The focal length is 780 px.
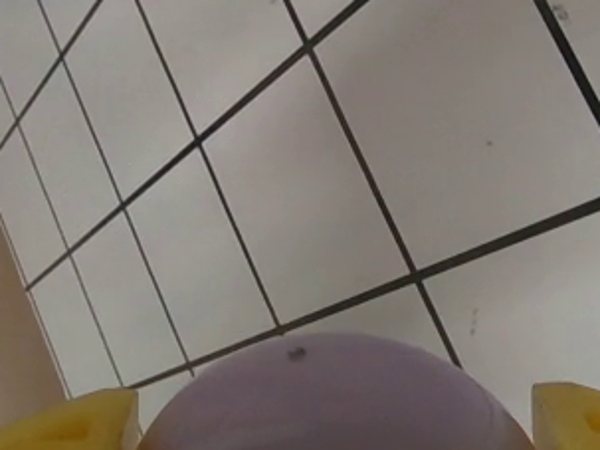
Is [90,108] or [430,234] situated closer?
[430,234]

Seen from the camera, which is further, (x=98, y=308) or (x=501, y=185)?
(x=98, y=308)

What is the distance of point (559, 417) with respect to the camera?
3.23 inches

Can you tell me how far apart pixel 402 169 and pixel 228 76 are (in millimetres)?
106

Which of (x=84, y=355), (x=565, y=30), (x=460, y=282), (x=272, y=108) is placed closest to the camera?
(x=565, y=30)

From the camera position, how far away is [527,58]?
0.238 meters

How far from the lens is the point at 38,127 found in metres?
0.529

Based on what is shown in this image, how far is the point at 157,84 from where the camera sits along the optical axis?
0.402 m

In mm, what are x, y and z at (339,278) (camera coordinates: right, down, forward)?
(17, 22, 337)

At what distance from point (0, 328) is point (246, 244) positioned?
364 millimetres

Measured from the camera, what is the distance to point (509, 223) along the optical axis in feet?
0.860

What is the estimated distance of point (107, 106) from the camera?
0.447 metres

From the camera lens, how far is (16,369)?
2.172 ft

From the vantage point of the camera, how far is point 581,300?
0.250m

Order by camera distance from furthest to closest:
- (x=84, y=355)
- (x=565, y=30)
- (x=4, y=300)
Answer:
(x=4, y=300) > (x=84, y=355) > (x=565, y=30)

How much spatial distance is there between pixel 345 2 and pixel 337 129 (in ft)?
0.168

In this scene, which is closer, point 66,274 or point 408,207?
point 408,207

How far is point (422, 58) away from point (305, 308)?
13.9cm

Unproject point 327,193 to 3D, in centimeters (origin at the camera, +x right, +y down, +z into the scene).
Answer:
(1.2, -1.4, 32.6)

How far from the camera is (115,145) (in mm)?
454

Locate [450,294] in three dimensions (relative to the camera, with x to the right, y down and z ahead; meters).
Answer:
(0.056, 0.025, 0.292)

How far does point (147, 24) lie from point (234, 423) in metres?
0.342
